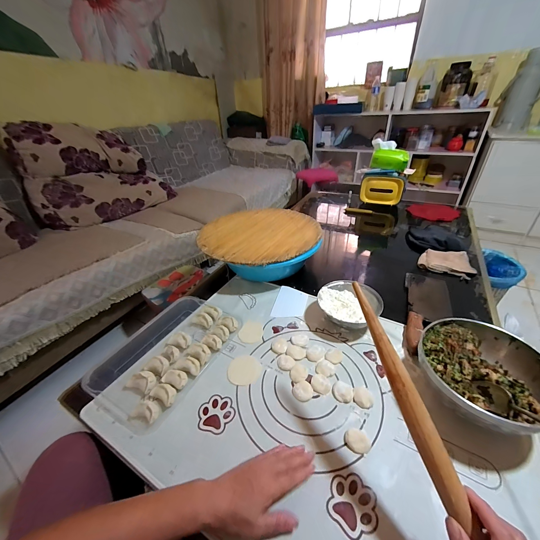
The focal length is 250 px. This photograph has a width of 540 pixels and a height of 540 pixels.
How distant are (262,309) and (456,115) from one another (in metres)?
2.518

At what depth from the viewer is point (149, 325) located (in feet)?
2.209

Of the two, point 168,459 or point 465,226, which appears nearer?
point 168,459

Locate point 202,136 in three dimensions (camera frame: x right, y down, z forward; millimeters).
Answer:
(-614, -1208, 2249)

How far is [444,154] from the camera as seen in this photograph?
7.448 ft

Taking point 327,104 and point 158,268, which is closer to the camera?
point 158,268

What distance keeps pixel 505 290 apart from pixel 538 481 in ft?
3.663

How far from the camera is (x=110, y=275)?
1.044m

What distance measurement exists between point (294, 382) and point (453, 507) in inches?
11.05

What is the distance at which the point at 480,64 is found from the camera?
6.244 feet

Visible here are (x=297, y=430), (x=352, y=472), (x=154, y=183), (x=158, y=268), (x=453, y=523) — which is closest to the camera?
(x=453, y=523)

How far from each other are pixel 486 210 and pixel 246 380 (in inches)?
98.21

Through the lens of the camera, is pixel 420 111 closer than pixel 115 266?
No

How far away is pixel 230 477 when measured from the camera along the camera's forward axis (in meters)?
0.346

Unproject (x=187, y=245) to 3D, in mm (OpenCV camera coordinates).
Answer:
(-444, -131, 1336)

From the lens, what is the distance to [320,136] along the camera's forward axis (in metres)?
2.461

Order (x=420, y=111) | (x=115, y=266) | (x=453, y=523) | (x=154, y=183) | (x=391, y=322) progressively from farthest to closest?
(x=420, y=111)
(x=154, y=183)
(x=115, y=266)
(x=391, y=322)
(x=453, y=523)

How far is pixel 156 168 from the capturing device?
6.361 feet

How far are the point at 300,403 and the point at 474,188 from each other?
2412 millimetres

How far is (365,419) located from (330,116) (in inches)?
101.54

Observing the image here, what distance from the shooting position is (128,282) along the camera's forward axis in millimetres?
1122

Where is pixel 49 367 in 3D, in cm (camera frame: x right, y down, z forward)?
(-90.5, 39.8, 101.7)

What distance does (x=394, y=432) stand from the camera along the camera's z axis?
1.377 feet
